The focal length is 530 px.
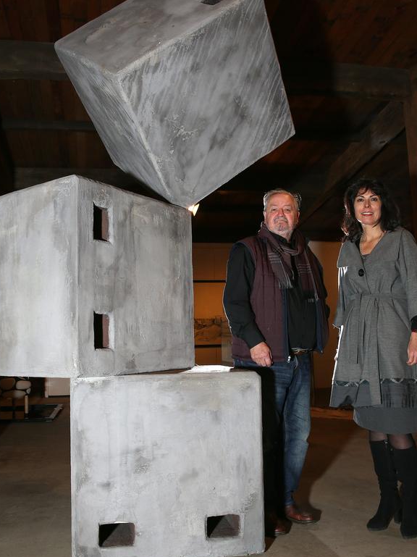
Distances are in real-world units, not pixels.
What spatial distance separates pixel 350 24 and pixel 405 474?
3.15 metres

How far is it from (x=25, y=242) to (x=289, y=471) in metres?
1.40

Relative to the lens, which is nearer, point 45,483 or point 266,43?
point 266,43

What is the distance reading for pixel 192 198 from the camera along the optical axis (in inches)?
85.5

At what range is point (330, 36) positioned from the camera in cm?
400

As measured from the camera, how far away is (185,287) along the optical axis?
2194 mm

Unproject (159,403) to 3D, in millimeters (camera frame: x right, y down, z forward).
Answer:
(-170, 436, 1845)

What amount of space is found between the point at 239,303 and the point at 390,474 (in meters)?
0.90

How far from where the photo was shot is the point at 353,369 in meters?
2.07

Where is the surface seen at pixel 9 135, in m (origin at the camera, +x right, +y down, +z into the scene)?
(-2.08, -1.50, 5.57)

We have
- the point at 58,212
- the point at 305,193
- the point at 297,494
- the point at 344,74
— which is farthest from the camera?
the point at 305,193

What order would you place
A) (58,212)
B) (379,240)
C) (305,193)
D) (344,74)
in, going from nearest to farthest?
(58,212) < (379,240) < (344,74) < (305,193)

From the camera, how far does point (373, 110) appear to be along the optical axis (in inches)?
211

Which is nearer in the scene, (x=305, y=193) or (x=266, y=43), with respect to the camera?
(x=266, y=43)

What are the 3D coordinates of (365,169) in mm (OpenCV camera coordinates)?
(1963, -1359, 6729)

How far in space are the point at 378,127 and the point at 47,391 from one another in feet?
17.5

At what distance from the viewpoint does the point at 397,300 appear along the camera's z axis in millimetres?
2089

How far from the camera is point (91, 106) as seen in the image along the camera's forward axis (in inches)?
86.0

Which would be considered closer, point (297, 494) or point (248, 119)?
point (248, 119)

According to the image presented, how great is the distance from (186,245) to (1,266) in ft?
2.37

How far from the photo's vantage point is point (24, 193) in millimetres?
1932

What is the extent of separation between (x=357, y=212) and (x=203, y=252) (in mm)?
6625

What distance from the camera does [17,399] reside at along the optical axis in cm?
540
